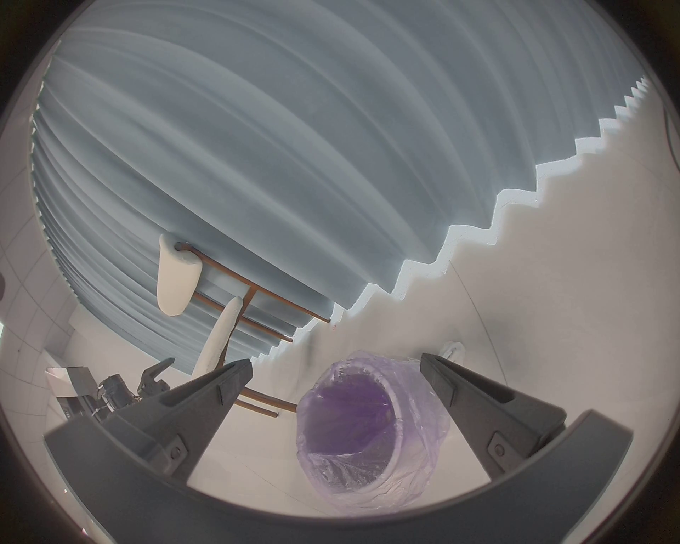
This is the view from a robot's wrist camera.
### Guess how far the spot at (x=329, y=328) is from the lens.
Its depth is about 0.845 metres.

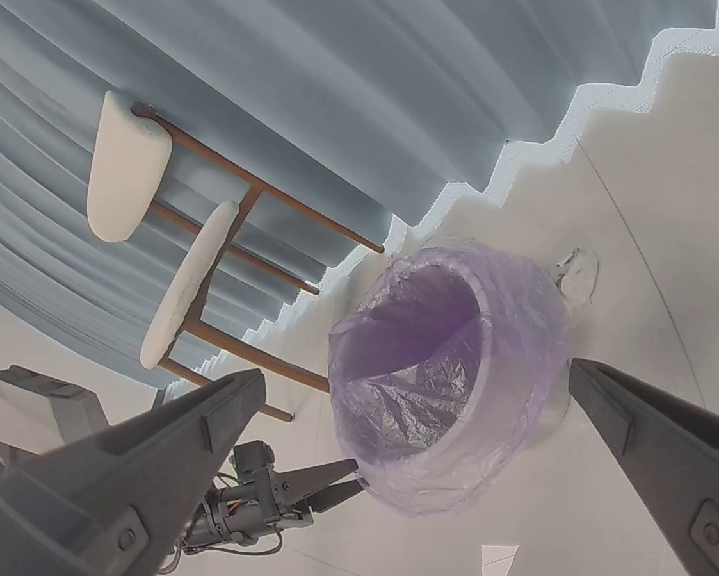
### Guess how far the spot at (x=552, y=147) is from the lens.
Its depth is about 0.550 metres.

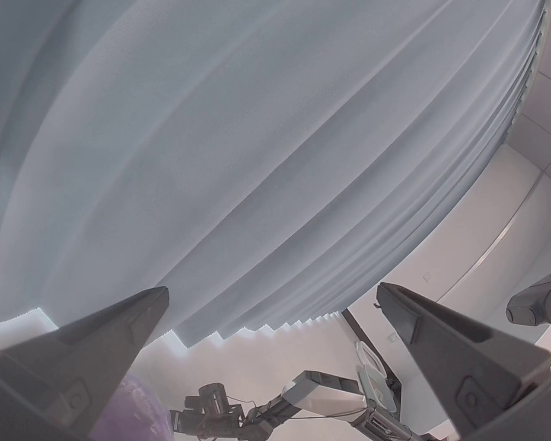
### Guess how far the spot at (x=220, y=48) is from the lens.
Its depth is about 0.208 metres.

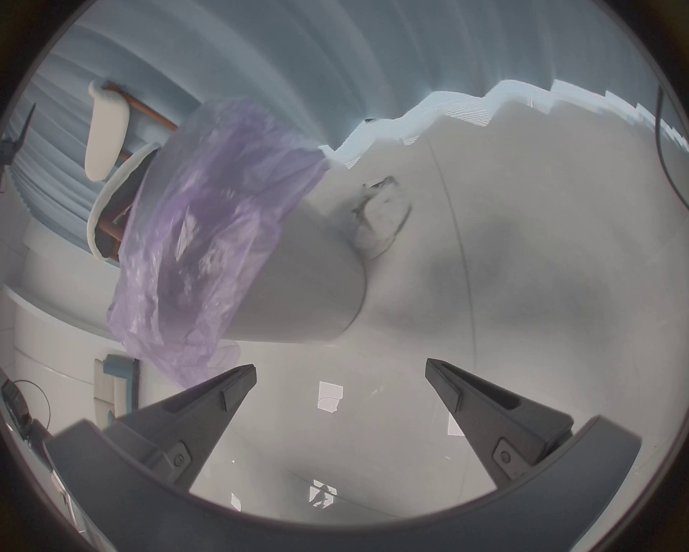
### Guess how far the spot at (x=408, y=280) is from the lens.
Its depth is about 0.246 metres.

